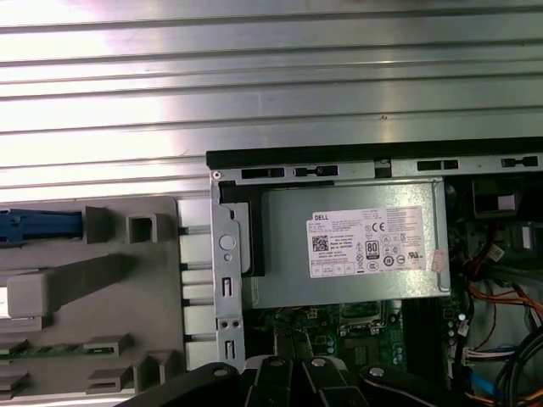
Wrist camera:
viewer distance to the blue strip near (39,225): 269 mm
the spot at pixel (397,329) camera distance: 355 mm
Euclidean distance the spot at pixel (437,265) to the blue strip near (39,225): 302 mm
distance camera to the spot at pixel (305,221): 217 mm
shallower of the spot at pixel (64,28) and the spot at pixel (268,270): The spot at pixel (268,270)
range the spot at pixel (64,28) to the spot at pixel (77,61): 41 mm
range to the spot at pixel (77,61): 376 mm
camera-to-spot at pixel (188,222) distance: 372 mm
